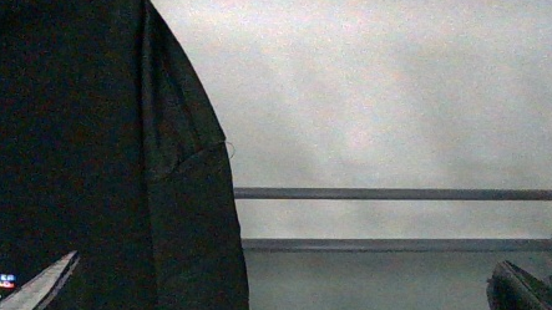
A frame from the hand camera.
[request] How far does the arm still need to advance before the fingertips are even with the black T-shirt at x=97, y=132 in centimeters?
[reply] 20.4 centimeters
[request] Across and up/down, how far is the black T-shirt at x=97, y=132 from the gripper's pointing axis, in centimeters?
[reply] 9.7 centimeters left / 6.2 centimeters down
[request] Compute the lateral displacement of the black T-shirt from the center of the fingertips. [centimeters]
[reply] 9.7 centimeters left
